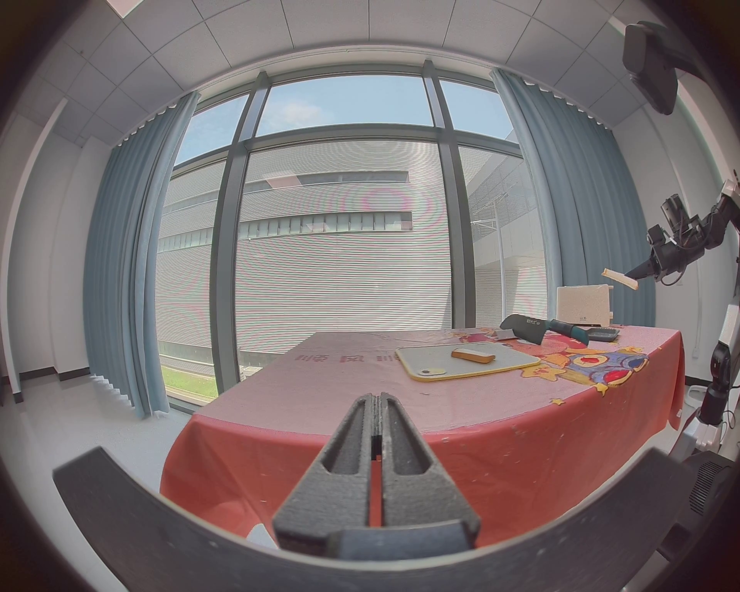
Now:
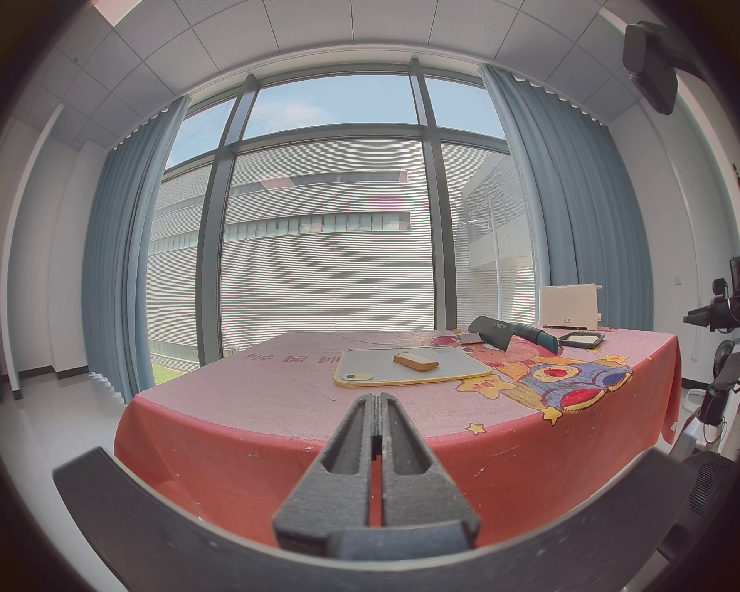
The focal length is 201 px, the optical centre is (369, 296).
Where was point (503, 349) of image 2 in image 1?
[538, 344]
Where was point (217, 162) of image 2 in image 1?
[232, 158]
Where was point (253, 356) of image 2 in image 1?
[303, 358]
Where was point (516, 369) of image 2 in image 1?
[557, 358]
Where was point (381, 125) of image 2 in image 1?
[399, 126]
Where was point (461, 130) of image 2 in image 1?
[476, 132]
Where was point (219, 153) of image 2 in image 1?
[233, 150]
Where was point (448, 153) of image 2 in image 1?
[464, 155]
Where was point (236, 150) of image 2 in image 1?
[250, 147]
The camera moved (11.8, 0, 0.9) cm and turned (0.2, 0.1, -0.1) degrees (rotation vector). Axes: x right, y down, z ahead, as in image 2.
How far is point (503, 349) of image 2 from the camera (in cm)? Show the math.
In image 1: (538, 344)
Lens distortion: too large to triangulate
Depth: about 40.3 cm
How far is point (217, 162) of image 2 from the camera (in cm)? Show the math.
In image 1: (232, 158)
Lens distortion: too large to triangulate
Depth: about 103.1 cm
